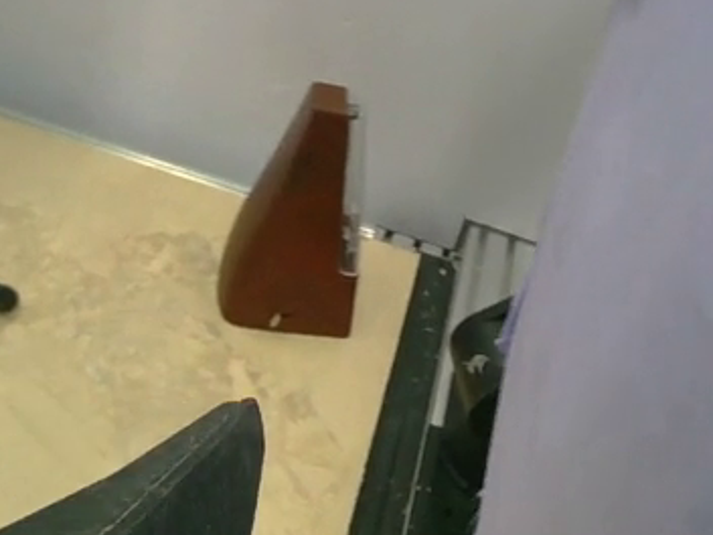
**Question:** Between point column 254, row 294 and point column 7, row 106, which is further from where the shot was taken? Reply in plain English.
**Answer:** Farther: point column 7, row 106

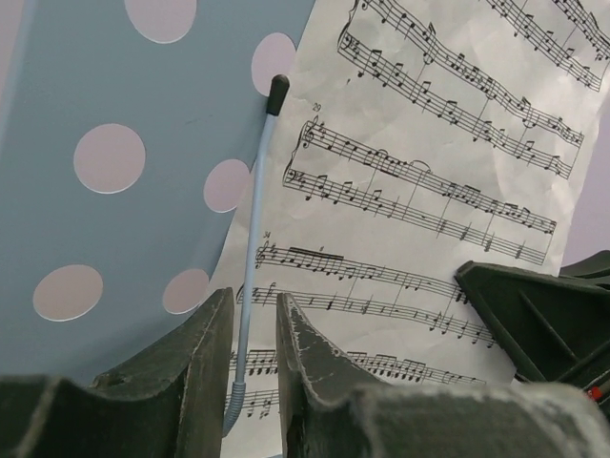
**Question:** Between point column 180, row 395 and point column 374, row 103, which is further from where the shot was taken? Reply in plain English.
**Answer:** Farther: point column 374, row 103

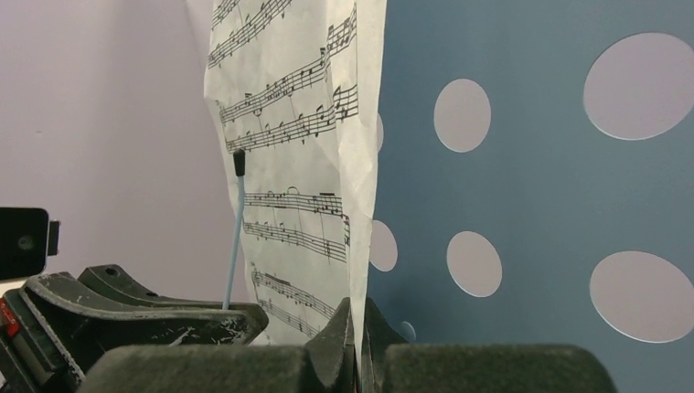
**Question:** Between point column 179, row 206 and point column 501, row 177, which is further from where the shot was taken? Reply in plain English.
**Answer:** Farther: point column 179, row 206

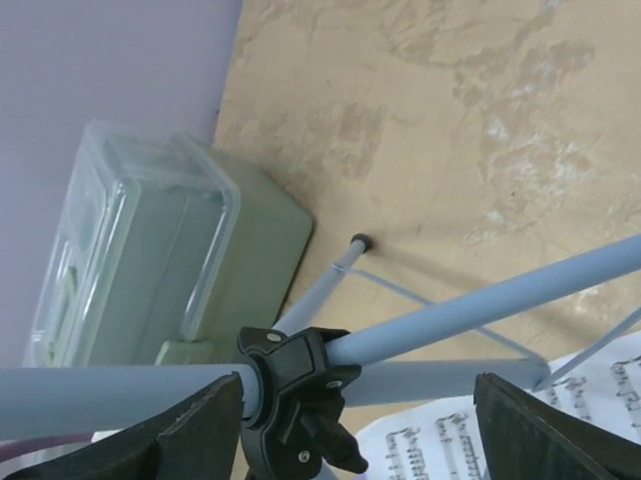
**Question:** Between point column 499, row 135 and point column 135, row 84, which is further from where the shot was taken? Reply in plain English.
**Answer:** Farther: point column 135, row 84

